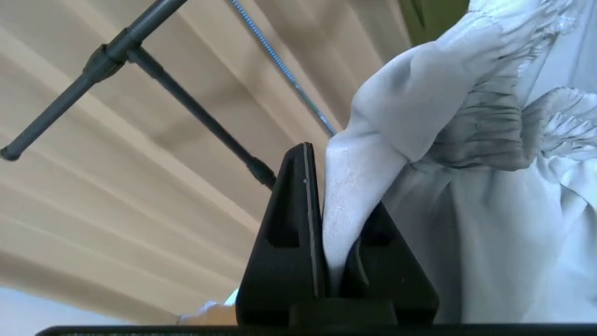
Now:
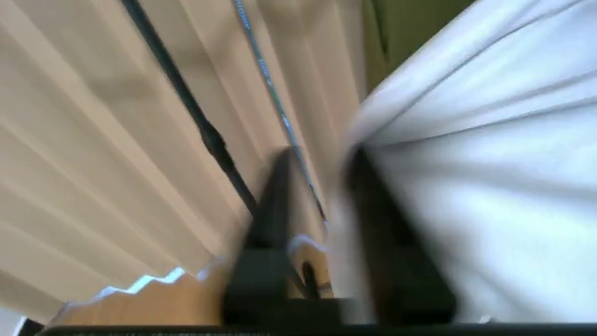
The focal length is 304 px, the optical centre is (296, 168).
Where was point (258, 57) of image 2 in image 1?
[289, 76]
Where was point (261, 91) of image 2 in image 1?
[299, 105]
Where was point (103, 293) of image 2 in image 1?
[203, 304]
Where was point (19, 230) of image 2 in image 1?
[128, 262]
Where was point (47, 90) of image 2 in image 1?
[122, 149]
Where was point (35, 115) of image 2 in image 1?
[119, 171]
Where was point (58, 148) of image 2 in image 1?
[141, 193]
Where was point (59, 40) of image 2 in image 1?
[122, 108]
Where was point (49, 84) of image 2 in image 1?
[123, 144]
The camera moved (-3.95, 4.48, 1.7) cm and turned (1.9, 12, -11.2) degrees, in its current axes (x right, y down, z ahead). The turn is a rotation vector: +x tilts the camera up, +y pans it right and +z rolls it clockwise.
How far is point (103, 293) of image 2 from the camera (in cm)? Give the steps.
Same point in image 1: (203, 304)
Lens distortion: small
Corrected for the turn = (203, 304) rotated by (-1.9, -12, 11.2) degrees = (96, 301)
Shift in y = 301 − 293 = 8 px, too small to triangulate
Estimated depth ≈ 136.6 cm
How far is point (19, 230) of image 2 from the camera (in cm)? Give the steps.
Same point in image 1: (128, 262)
Lens distortion: too large to triangulate
Estimated depth ≈ 95.1 cm
